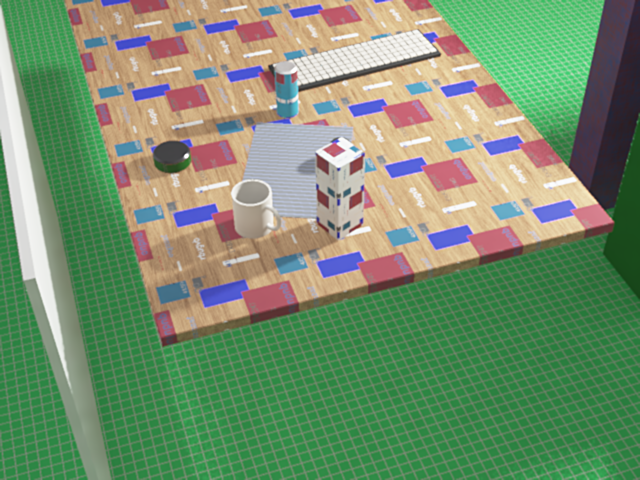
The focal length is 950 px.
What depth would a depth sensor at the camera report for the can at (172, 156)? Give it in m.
2.14
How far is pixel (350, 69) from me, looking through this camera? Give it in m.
2.42
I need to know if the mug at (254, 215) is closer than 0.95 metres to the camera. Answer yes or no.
no
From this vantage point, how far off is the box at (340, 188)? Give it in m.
1.89
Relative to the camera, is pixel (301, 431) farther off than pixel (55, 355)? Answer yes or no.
yes
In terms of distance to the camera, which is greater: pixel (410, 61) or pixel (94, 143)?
pixel (94, 143)
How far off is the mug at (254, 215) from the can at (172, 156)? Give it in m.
0.31
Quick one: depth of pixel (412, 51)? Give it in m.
2.48
